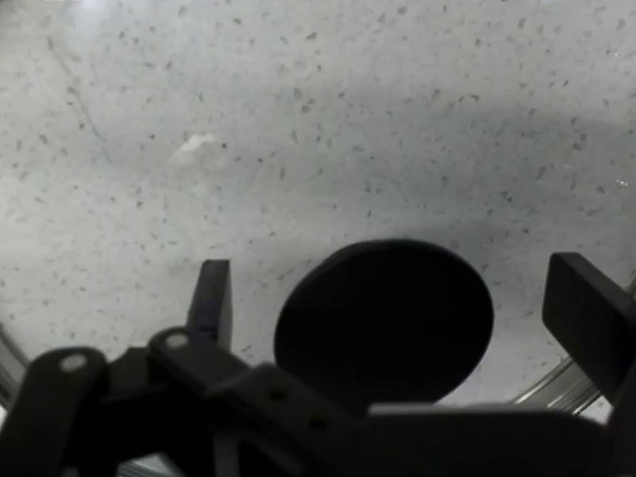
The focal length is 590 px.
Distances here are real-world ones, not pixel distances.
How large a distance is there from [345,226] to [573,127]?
3.37 inches

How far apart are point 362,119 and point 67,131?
9.5cm

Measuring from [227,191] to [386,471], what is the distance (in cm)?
13.7

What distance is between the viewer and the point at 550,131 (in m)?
0.207

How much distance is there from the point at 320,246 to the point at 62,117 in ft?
0.321

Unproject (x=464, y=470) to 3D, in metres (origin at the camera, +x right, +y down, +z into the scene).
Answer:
(0.020, 0.032, 0.084)

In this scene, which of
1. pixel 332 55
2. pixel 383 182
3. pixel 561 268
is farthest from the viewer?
pixel 383 182

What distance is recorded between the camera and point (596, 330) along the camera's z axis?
0.453ft

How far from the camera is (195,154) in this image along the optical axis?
18.9cm

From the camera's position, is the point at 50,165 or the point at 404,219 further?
the point at 404,219

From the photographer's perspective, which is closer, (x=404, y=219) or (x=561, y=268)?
(x=561, y=268)

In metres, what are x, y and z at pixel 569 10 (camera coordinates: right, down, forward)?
(0.078, -0.072, 0.186)

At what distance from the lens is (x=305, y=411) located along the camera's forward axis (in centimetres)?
8.7

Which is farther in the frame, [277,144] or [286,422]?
[277,144]

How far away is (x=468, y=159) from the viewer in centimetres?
20.7

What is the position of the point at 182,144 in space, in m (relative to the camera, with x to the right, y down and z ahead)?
(-0.044, -0.031, 0.187)

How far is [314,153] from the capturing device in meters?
0.196

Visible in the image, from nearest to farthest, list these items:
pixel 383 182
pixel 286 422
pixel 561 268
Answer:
pixel 286 422 < pixel 561 268 < pixel 383 182

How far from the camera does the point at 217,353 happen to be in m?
0.108

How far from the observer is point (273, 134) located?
7.48 inches

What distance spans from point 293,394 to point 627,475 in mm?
44

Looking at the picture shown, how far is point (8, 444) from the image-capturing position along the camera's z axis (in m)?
0.084

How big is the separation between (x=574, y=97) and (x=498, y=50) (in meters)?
0.034
